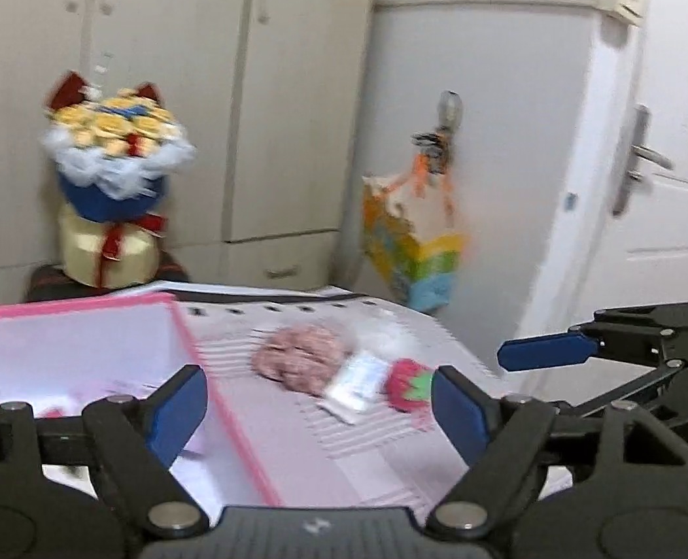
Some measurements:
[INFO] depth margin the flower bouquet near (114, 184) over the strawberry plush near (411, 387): 191 mm
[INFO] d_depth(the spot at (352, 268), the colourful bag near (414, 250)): 461 mm
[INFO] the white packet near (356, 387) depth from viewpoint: 500 mm
